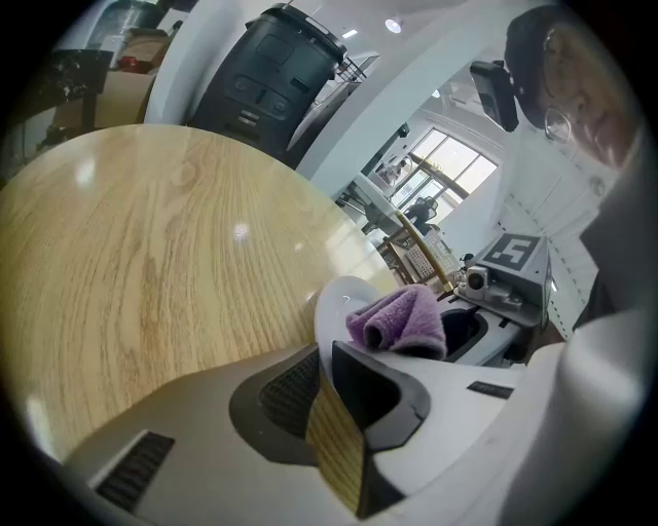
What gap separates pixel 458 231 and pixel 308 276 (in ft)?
17.367

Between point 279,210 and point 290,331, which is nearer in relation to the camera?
point 290,331

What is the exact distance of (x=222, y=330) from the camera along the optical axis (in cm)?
7.9

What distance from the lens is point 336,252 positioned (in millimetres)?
224

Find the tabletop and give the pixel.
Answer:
(155, 258)

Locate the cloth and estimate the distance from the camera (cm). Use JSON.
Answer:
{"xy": [401, 317], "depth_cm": 7.4}

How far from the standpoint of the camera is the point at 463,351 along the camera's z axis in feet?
0.301

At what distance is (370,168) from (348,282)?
4.064 ft

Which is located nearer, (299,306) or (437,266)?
(299,306)

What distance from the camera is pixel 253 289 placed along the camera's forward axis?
4.30 inches

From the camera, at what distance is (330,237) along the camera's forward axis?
0.239 metres

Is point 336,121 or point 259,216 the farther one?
point 336,121

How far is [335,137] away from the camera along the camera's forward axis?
1.894ft

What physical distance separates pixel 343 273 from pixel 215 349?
0.161 meters

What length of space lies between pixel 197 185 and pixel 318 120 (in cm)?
114.4

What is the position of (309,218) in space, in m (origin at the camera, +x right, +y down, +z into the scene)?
(-0.030, -0.072, 0.234)

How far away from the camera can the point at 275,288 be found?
12.2cm

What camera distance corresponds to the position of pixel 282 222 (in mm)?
182

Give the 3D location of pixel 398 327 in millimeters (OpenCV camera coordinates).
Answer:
(35, 32, 71)
